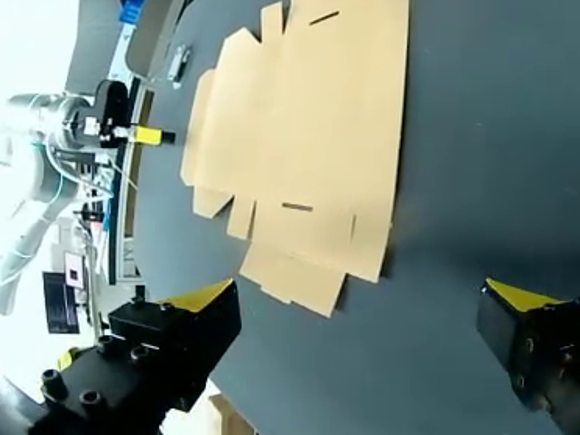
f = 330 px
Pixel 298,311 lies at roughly 30.2 centimeters from the camera.
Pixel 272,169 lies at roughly 33.9 centimeters from the camera.
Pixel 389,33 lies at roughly 22.8 centimeters from the camera.
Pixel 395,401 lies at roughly 21.7 centimeters from the camera.
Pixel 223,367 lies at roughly 42.2 centimeters from the camera.
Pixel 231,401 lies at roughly 41.4 centimeters from the camera.
